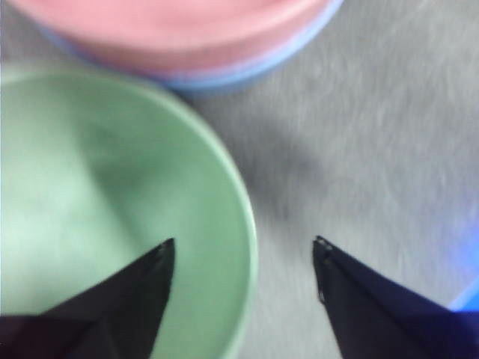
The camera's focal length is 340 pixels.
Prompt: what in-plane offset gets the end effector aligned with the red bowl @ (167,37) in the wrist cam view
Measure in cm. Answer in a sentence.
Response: In the wrist camera view, aligning the jaws with the red bowl @ (167,37) takes a move of 2.6 centimeters left and 7.6 centimeters up.

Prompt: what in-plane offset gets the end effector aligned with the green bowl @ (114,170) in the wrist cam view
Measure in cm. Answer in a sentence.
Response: In the wrist camera view, aligning the jaws with the green bowl @ (114,170) takes a move of 7.5 centimeters left and 0.9 centimeters up.

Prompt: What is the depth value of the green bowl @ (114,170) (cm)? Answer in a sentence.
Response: The green bowl @ (114,170) appears at a camera distance of 19.2 centimeters.

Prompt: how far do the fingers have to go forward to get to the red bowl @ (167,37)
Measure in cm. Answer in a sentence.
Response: The forward distance from the fingertips along the gripper's axis to the red bowl @ (167,37) is 1.2 centimeters.

